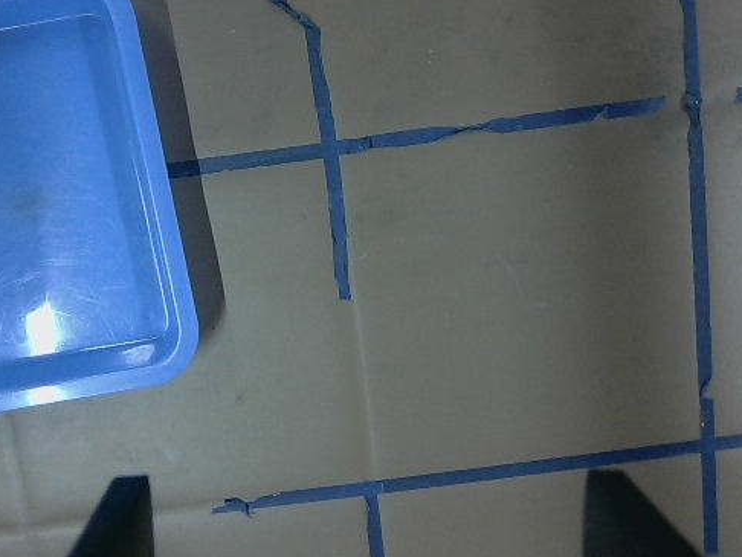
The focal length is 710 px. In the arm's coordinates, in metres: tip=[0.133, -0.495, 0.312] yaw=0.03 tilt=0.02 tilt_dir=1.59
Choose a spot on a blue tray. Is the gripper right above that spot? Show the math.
Blue tray: at (5, 269)
Spot straight below the gripper: (330, 276)
Gap right in the image ≈ -0.219 m
Gap up in the image ≈ 0.012 m
Image right, in the arm's axes = (cos(yaw), sin(yaw)) = (cos(0.03), sin(0.03)) = (1.000, 0.030)
Image up, in the arm's axes = (-sin(yaw), cos(yaw)) = (-0.030, 1.000)
Move = gap right × image right + gap up × image up = -0.219 × (1.000, 0.030) + 0.012 × (-0.030, 1.000) = (-0.219, 0.005) m
Target = tip + move = (0.133, -0.495) + (-0.219, 0.005) = (-0.086, -0.490) m
Distance to move = √((-0.219)² + 0.005²) = 0.219 m
Lined up (within 0.02 m)? 0.219 ≥ 0.02, so no
